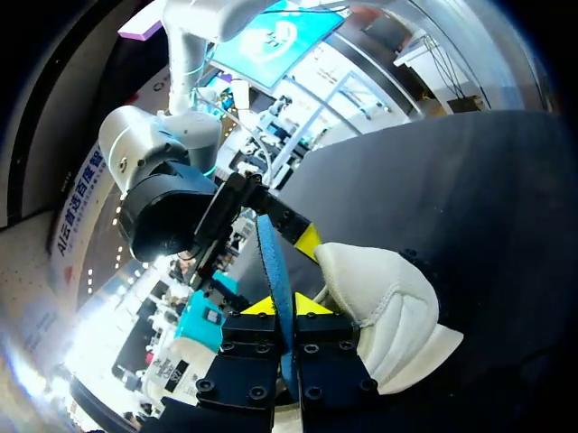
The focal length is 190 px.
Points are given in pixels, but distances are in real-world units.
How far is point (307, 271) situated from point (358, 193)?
6.64 inches

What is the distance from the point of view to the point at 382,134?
357mm

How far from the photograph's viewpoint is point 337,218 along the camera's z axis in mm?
348

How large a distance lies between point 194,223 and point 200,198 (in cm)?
2.5

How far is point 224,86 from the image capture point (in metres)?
5.084

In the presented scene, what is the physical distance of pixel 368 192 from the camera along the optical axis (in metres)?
0.305

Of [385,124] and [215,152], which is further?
[385,124]

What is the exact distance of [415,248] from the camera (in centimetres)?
16.6

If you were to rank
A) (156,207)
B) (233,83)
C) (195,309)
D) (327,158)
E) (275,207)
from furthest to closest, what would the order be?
(233,83) > (327,158) > (195,309) > (275,207) > (156,207)

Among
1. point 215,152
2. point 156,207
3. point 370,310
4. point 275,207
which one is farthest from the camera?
point 215,152

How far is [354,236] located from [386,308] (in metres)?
0.204

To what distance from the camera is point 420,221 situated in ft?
0.581

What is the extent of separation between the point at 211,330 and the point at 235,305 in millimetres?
344

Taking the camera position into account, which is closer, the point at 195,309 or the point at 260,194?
the point at 260,194

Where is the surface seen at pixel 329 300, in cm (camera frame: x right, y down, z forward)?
(2.9, 5.6, 12.4)

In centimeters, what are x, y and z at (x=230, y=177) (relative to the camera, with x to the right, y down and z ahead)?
(-4.7, -3.6, 15.0)

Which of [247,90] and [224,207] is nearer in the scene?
[224,207]

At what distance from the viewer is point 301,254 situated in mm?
394

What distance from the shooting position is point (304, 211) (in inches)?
20.60

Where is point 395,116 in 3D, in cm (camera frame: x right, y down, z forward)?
(125.2, -121.4, 173.1)

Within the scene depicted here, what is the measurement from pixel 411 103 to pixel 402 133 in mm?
1736

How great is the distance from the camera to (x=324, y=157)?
0.650 m

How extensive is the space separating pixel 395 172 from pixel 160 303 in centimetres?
626.8
